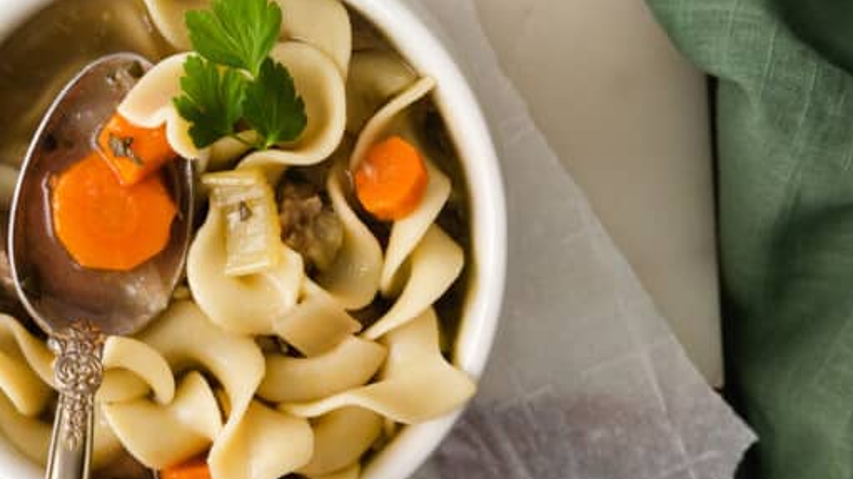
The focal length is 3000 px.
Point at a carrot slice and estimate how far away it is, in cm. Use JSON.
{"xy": [111, 214], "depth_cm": 60.8}
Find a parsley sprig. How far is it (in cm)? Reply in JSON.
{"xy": [239, 72], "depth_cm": 59.1}
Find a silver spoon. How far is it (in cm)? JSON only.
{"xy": [69, 454], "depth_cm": 58.4}
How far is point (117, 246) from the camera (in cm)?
60.9
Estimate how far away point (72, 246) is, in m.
0.609
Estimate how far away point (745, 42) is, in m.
0.642
